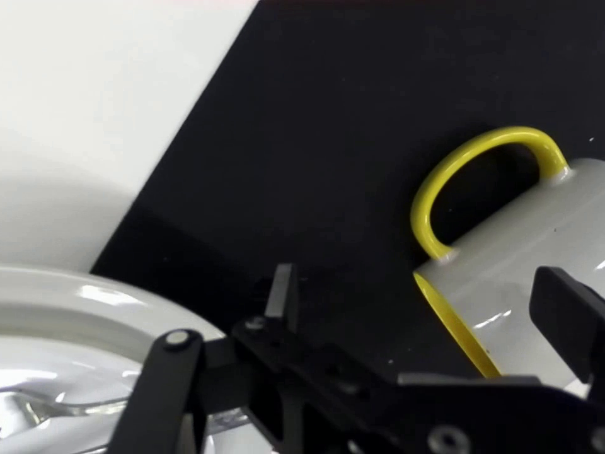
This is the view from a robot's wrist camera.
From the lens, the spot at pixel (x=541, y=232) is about 181 mm away.
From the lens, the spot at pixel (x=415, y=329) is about 254 mm away.
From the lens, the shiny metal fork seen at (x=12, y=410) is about 183 mm away.
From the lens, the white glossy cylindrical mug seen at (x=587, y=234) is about 172 mm away.
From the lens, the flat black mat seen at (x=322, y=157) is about 186 mm away.
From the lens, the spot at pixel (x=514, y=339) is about 171 mm away.
